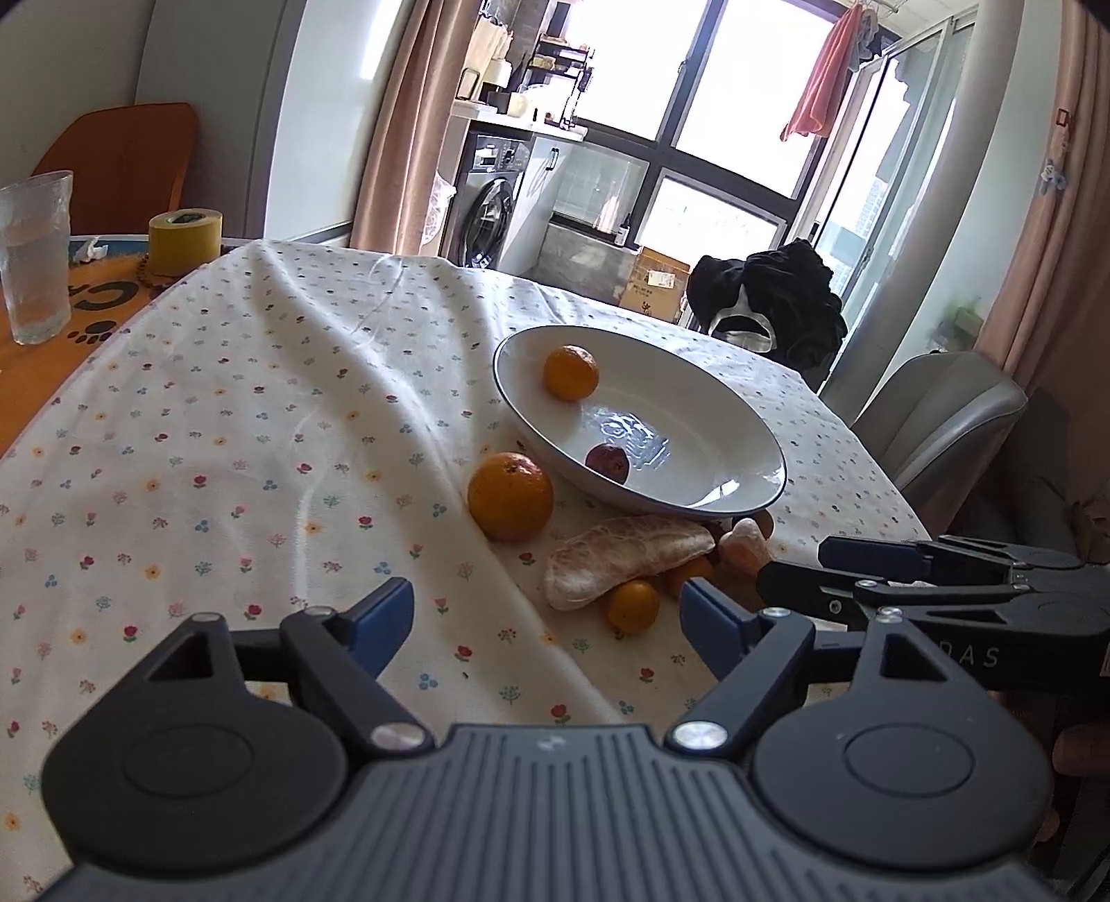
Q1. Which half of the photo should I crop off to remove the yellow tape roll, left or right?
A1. left

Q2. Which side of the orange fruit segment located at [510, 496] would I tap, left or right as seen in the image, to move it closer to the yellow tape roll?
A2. right

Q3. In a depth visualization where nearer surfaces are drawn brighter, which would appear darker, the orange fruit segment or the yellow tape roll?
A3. the yellow tape roll

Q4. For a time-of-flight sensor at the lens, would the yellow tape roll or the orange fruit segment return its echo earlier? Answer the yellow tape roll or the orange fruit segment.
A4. the orange fruit segment

